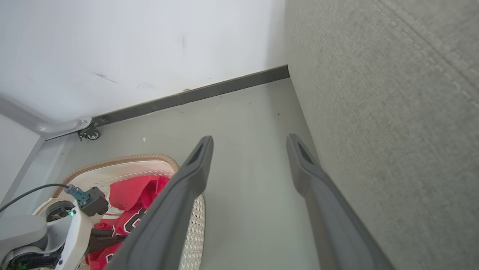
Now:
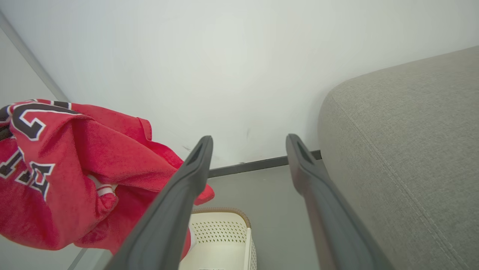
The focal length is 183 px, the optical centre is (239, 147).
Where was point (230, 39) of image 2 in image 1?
out of view
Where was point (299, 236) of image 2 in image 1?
[257, 178]
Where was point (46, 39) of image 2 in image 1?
out of view
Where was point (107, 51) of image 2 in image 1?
out of view
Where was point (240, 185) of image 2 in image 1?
[187, 120]
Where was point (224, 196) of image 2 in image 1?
[166, 136]
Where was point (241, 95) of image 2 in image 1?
out of view
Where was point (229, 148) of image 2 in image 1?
[163, 66]
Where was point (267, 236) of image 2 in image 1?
[219, 180]
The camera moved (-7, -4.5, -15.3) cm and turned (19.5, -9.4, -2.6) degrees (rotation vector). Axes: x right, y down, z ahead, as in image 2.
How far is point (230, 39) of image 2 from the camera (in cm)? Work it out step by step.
Same point in image 1: out of view, so can't triangulate
Estimated depth ≈ 48.3 cm
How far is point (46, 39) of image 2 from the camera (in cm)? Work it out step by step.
Same point in image 1: out of view, so can't triangulate
Estimated depth ≈ 53.1 cm
